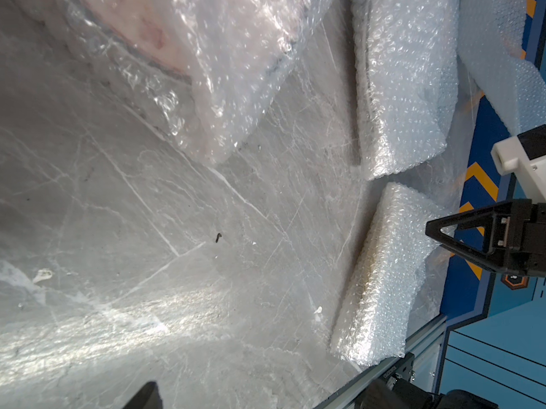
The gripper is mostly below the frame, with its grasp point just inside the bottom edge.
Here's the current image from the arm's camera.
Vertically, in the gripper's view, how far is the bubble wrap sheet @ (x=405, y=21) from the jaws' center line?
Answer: Offset is 13.0 centimeters up.
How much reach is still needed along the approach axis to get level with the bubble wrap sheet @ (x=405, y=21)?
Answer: About 22.0 centimeters along the axis.
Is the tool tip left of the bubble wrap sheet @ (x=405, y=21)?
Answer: yep
